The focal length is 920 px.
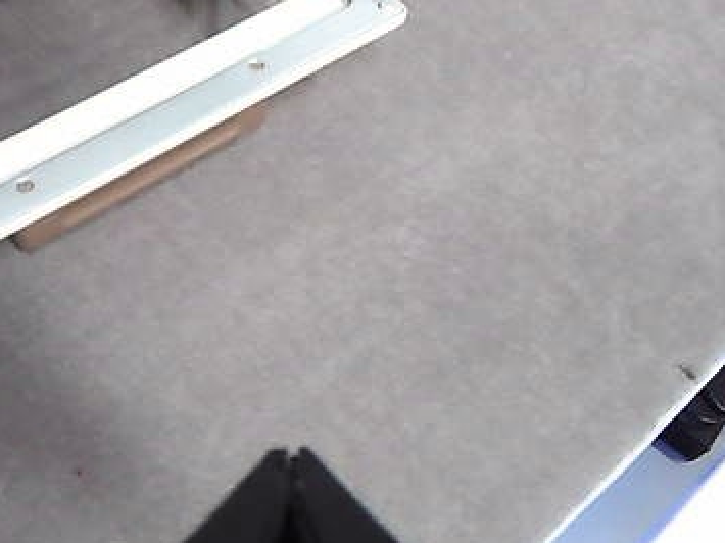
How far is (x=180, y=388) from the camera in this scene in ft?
1.290

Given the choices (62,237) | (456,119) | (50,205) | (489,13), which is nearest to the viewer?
(50,205)

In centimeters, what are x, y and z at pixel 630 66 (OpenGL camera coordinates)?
(14.8, 11.4, -53.6)

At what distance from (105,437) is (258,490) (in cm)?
28.3

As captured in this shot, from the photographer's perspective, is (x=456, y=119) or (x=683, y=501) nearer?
(x=683, y=501)

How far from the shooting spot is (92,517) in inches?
14.18

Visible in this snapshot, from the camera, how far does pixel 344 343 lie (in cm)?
41.9

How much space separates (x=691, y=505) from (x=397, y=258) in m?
0.171

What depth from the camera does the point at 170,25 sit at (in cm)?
48.7

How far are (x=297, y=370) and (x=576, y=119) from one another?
21.6cm

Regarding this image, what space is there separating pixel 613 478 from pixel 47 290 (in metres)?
0.264

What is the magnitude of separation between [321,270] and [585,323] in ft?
0.419

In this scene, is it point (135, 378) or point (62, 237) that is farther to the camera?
point (62, 237)

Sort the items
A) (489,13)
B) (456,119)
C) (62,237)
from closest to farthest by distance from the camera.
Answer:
(62,237), (456,119), (489,13)

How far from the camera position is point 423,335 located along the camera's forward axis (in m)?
0.429

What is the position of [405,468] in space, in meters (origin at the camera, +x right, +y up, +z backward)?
(0.018, -0.084, -0.397)

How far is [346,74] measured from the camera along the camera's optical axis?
0.495 meters

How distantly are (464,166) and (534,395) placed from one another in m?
0.125

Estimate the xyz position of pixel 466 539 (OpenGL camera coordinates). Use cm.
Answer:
(4.3, -11.2, -38.7)

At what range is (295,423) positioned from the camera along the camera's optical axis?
396 millimetres

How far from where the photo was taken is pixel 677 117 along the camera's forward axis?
0.524 m

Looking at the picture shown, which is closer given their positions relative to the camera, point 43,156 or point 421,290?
point 43,156

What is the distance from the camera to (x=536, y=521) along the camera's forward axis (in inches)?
15.64
